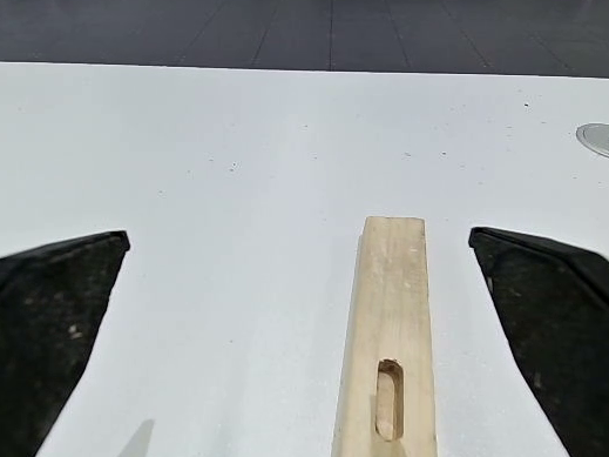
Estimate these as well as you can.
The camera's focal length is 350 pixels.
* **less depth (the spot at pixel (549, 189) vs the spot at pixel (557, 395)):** the spot at pixel (557, 395)
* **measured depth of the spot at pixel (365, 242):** 0.208 m
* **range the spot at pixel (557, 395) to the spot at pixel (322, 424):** 0.115 m
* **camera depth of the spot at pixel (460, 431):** 0.152 m
